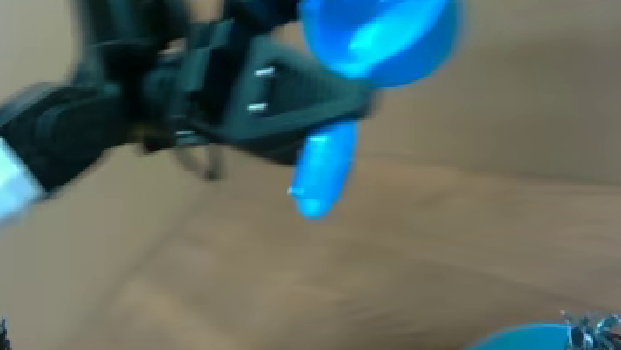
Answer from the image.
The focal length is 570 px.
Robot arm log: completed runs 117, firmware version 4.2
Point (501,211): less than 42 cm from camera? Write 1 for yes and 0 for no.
0

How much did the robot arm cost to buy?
Can't tell from the photo

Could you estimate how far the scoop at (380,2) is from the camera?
34.0 cm.

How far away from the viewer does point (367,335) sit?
67.9 cm.

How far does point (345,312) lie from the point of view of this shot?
72.6 cm.

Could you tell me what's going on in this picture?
A black robot gripper holds a shiny blue scoop above a blurry brown surface, with part of a blue rounded object at the bottom edge.

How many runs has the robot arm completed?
117 runs

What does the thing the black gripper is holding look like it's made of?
Shiny plastic, it seems

